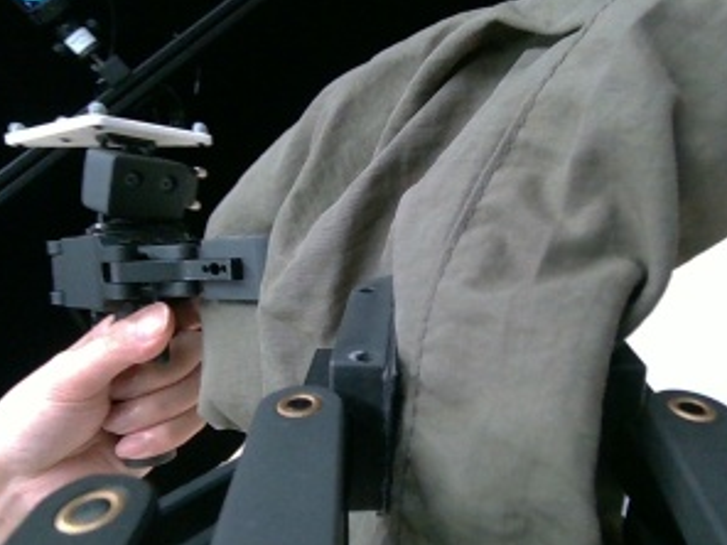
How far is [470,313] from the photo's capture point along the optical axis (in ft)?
0.247

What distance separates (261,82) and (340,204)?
41.08 inches

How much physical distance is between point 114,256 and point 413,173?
0.150 meters

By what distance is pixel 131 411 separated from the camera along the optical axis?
25.9 cm

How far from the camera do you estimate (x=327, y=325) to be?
133mm

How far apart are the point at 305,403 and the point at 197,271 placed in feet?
0.508

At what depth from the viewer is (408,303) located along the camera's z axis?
8.2 cm

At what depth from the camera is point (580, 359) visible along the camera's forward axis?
2.55 inches

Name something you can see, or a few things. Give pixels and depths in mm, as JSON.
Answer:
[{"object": "cloth", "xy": [529, 266], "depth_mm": 73}]

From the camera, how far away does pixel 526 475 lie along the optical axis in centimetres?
6.3

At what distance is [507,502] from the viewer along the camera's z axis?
2.51 inches

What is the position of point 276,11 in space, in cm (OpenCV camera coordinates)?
(-16.7, -50.8, 105.8)

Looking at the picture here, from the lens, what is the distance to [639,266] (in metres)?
0.068

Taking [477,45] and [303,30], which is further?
[303,30]

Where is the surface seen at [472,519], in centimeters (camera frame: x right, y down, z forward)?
(1.4, 3.1, 6.6)

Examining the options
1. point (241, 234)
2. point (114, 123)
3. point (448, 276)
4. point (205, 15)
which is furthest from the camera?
point (205, 15)

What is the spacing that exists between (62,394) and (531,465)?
0.770ft
